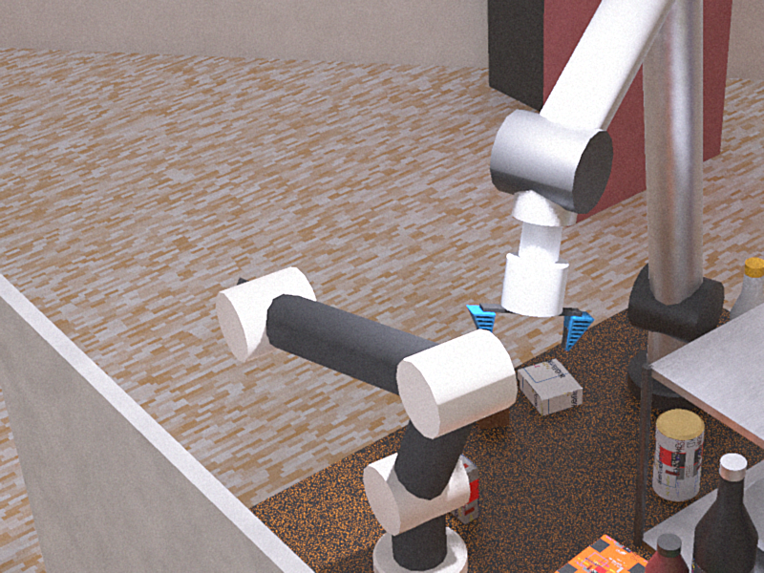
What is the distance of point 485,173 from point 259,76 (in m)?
1.009

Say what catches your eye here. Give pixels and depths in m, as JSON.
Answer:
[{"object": "can", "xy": [678, 455], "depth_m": 2.098}]

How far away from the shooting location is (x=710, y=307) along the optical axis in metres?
2.249

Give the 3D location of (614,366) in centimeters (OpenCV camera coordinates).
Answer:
(37.3, 12.8, 242.2)

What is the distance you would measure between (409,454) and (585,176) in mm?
405

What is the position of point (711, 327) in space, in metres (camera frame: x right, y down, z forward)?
(0.498, 0.061, 2.280)

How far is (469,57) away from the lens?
498.5cm

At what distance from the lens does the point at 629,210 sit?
13.780 ft

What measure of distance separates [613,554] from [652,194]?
507mm

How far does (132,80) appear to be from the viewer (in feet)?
16.592

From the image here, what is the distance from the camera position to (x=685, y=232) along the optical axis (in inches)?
84.44

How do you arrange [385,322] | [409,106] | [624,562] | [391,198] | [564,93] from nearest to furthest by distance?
[564,93] < [624,562] < [385,322] < [391,198] < [409,106]

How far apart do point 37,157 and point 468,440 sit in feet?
8.909

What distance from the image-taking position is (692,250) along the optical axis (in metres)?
2.173

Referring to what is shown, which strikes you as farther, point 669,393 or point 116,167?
point 116,167

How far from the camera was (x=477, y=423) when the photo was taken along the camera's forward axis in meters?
2.321

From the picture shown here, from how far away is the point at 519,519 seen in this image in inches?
84.18

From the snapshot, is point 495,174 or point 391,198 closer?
point 495,174
